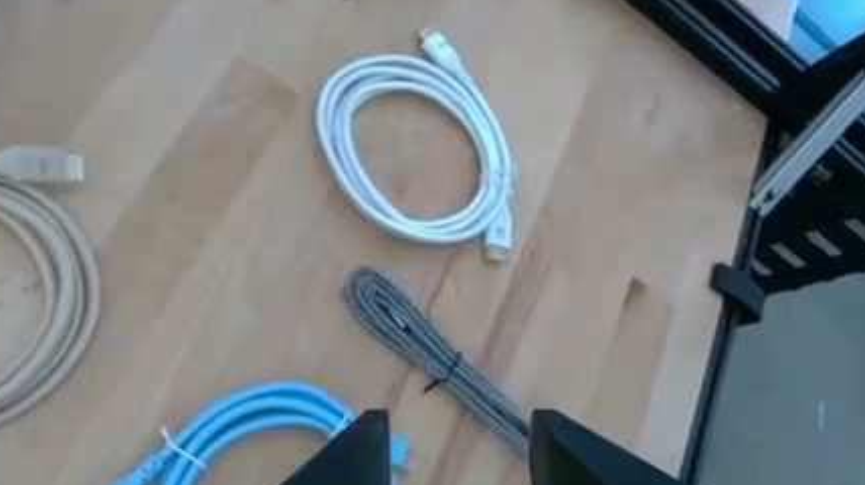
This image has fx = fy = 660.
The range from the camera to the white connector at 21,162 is 0.338 metres.
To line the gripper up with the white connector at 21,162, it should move 0.206 metres left and 0.016 metres up.
